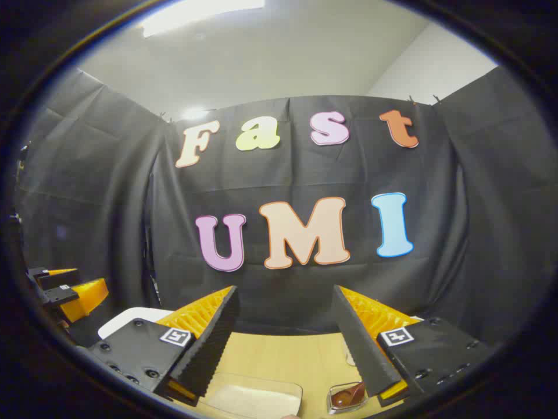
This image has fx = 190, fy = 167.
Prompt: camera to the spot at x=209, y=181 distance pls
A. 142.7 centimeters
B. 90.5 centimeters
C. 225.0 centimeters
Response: B.

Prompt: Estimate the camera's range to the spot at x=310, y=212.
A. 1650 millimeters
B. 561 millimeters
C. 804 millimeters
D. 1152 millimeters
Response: C.

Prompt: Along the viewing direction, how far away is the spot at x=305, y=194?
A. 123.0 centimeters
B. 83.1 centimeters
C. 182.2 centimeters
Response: B.

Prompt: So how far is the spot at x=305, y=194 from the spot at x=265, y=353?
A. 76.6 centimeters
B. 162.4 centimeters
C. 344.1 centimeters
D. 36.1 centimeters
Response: A.

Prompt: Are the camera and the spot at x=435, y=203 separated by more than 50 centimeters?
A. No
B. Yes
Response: B.

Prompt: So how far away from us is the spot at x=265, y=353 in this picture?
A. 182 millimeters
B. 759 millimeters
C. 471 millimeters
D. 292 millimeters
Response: C.

